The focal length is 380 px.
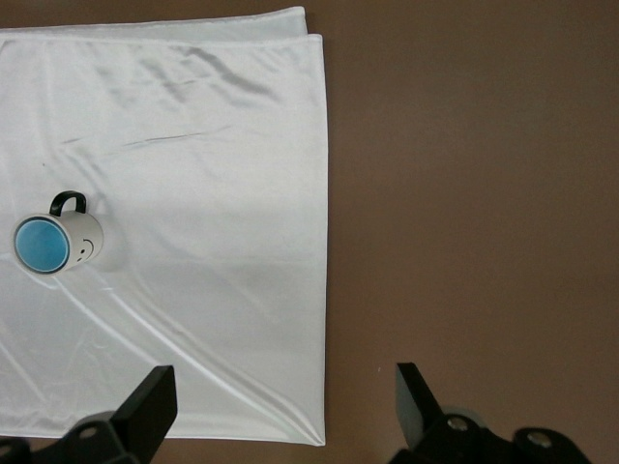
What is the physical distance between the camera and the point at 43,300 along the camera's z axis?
647 millimetres

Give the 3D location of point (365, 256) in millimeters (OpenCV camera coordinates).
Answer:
(85, 37, 600)

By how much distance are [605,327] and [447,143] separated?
395 millimetres

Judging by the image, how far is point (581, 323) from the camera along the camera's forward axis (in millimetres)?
598

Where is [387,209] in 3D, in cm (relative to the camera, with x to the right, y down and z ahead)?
(11.8, -3.8, 58.4)

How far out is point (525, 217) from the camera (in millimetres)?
574

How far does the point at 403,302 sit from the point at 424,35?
405mm

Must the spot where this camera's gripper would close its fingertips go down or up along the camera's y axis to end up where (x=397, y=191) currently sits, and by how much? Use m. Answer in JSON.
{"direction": "up", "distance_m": 0.124}

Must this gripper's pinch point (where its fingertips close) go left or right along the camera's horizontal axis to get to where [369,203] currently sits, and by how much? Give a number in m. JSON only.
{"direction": "right", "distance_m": 0.102}

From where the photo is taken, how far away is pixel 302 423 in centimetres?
66.0

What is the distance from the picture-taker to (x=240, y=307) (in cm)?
62.8

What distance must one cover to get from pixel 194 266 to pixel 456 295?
42.9 cm

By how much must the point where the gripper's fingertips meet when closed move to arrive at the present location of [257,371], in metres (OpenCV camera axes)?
(-0.083, 0.180, 0.484)

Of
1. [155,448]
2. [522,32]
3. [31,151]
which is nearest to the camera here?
[155,448]

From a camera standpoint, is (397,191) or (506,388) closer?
(397,191)

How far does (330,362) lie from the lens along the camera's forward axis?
63.8 centimetres

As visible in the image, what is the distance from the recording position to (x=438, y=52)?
53.9 centimetres

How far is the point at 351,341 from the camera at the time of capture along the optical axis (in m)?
0.629

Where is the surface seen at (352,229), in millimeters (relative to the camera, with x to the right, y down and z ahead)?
(65, -6, 594)

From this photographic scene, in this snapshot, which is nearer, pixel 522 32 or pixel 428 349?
pixel 522 32

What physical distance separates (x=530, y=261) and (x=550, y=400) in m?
0.249

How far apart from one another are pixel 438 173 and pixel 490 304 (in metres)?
0.229

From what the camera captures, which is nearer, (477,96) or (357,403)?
(477,96)

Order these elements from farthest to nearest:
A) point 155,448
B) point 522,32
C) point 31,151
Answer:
point 31,151
point 522,32
point 155,448

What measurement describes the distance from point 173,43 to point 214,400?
0.594 meters

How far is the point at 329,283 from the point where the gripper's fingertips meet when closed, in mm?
451

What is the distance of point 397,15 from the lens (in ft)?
1.750
